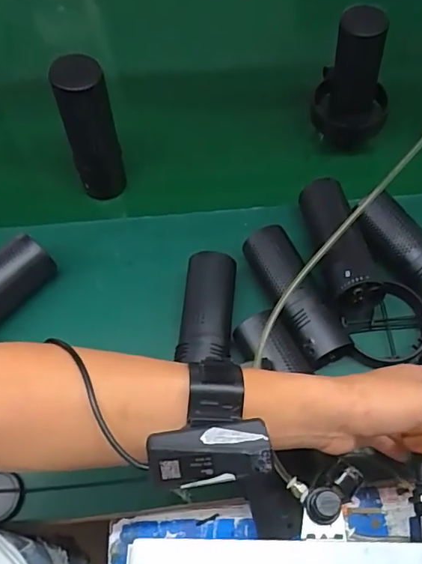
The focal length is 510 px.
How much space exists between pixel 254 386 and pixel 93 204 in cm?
43.4

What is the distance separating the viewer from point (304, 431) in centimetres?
32.4

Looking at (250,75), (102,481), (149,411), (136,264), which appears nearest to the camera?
(149,411)

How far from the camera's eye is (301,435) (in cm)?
32.6

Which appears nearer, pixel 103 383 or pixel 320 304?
pixel 103 383

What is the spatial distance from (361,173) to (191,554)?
56.4 cm

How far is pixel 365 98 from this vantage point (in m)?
0.647

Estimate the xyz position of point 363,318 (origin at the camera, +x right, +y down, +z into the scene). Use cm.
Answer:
(17.0, 4.1, 55.2)

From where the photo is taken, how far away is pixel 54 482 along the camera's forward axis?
1.656 feet

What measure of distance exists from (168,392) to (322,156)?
0.516 meters

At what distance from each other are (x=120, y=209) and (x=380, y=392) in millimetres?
446

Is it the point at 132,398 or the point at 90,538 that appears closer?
the point at 132,398

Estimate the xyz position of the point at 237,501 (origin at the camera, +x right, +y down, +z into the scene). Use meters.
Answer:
(0.027, 0.221, 0.493)

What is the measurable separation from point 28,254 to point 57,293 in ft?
0.245

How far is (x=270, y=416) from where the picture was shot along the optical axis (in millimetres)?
316

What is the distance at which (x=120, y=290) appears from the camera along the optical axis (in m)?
0.625

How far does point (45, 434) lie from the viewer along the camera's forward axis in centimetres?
29.9

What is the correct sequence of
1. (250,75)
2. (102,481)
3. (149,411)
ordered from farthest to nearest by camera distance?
(250,75), (102,481), (149,411)

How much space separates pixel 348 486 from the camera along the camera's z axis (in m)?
0.395

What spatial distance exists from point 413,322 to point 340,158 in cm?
27.1

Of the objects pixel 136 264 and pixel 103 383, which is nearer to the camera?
pixel 103 383

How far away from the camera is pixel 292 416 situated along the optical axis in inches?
12.55

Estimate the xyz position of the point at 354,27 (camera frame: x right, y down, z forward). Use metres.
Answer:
(0.161, -0.280, 0.582)
